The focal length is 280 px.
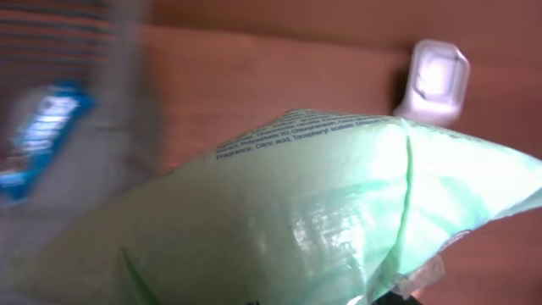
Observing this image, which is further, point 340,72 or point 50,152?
point 340,72

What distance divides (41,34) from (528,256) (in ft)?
3.231

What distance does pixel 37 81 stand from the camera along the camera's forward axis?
0.471 metres

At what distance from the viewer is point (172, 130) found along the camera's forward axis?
1.580 ft

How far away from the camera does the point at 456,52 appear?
18.64 inches

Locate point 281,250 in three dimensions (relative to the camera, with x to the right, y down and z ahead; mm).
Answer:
(2, 26, 74)

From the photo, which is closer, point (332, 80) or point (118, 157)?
point (118, 157)

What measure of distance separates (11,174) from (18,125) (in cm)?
7.8

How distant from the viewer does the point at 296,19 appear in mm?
517

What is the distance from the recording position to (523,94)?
0.583 metres

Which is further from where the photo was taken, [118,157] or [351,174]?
[118,157]

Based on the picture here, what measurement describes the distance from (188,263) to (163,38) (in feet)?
1.755

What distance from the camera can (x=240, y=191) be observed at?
80 millimetres

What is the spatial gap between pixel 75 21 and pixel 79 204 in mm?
339

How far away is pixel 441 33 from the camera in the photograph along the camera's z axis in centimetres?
52.9

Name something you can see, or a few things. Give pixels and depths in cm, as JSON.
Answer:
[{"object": "pale green pouch", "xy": [322, 211], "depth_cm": 7.9}]

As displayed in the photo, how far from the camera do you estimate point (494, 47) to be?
0.563m

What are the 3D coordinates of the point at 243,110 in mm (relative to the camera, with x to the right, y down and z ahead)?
(-53, -78, 504)
